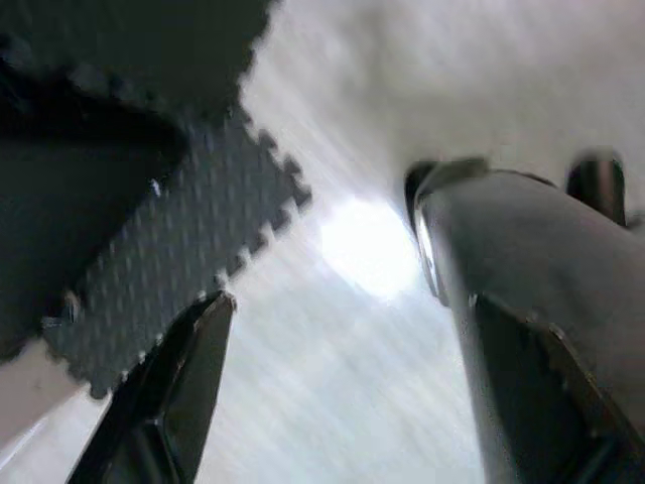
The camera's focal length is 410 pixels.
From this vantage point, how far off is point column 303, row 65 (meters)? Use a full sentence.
Point column 303, row 65 has a depth from the camera of 0.595 m.
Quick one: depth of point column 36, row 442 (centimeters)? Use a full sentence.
The estimated depth of point column 36, row 442 from the camera is 83.6 cm.
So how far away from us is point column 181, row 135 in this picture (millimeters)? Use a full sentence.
Measured from the camera, point column 181, row 135 is 591 mm away.
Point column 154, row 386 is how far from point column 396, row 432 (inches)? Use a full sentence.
The distance of point column 396, row 432 from point column 154, row 386 is about 28.5 in.
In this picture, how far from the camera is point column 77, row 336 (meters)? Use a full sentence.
Point column 77, row 336 lies at roughly 0.732 m from the camera.
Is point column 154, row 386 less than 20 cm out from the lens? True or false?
True.
